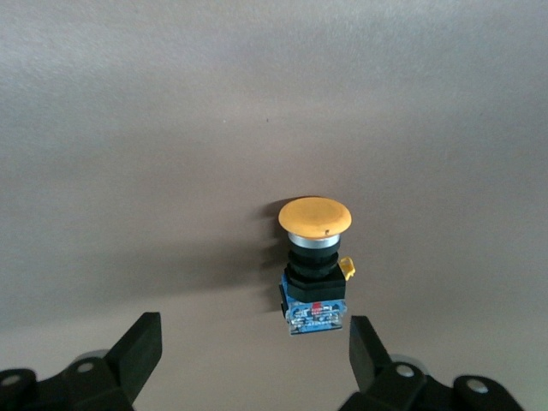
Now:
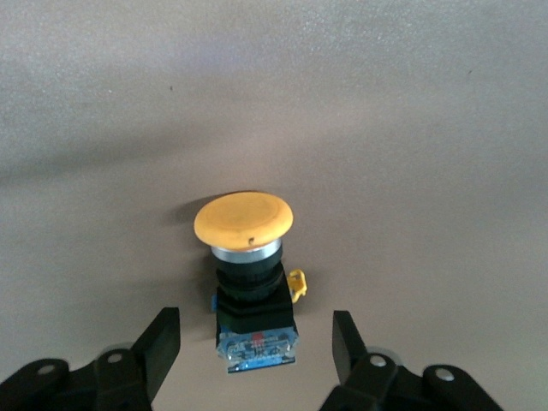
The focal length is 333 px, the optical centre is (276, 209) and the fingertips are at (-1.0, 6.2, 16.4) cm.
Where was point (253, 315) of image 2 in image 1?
[316, 289]
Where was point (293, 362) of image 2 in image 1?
[340, 328]
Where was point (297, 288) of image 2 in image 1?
[348, 271]
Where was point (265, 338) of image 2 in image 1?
[322, 307]
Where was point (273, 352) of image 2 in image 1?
[327, 319]
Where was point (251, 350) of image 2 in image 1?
[311, 316]
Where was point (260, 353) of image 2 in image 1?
[317, 319]
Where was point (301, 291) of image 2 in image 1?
[351, 273]
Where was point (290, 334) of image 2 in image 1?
[341, 305]
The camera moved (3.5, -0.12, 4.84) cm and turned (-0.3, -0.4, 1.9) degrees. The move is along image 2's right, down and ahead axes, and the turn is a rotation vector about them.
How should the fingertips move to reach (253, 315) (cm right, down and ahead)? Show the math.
Same point in image 1: (316, 289)
Lens distortion: small
With the camera's turn undone = (316, 289) rotated by (0.3, 0.4, -1.9) degrees = (321, 286)
Shift in x = 321 - 253 = 68 px
Pixels from centre = 321 - 276 = 45 px
Depth = (focal length · move right - pixels from centre · move ahead) / shift = (333 · 3.5 - 45 · 4.84) / 68 = (1165.5 - 217.8) / 68 = 947.7 / 68 = 13.9 cm
Right of the camera = (x - centre x) · depth / focal length = (253 - 276) · 13.9 / 333 = -1.0 cm
Down from the camera = (y - centre y) · depth / focal length = (315 - 209) · 13.9 / 333 = 4.4 cm
Offset = (right, down, depth) - fingertips = (-1.0, 4.4, 13.9) - (-1.0, 6.2, 16.4) = (0.0, -1.8, -2.5) cm
Between the fingers? no
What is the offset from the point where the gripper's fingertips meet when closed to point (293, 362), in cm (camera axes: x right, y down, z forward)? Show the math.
Same point in image 1: (340, 328)
Lens distortion: small
With the camera's turn undone = (340, 328) rotated by (0.3, 0.4, -1.9) degrees = (346, 324)
Shift in x = 346 - 293 = 53 px
Pixels from centre = 346 - 276 = 70 px
Depth = (focal length · move right - pixels from centre · move ahead) / shift = (333 · 3.5 - 70 · 4.84) / 53 = (1165.5 - 338.8) / 53 = 826.7 / 53 = 15.6 cm
Right of the camera = (x - centre x) · depth / focal length = (293 - 276) · 15.6 / 333 = 0.8 cm
Down from the camera = (y - centre y) · depth / focal length = (362 - 209) · 15.6 / 333 = 7.2 cm
Offset = (right, down, depth) - fingertips = (0.8, 7.2, 15.6) - (-1.0, 6.2, 16.4) = (1.8, 1.0, -0.8) cm
Between the fingers? maybe
